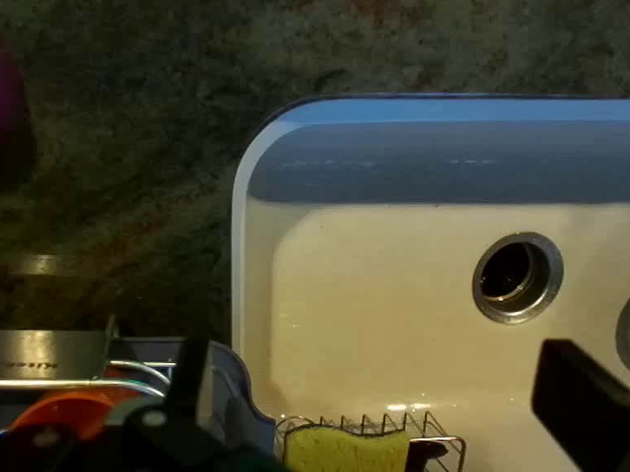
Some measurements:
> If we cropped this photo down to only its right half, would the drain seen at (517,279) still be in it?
yes
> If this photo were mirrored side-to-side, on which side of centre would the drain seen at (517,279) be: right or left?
left
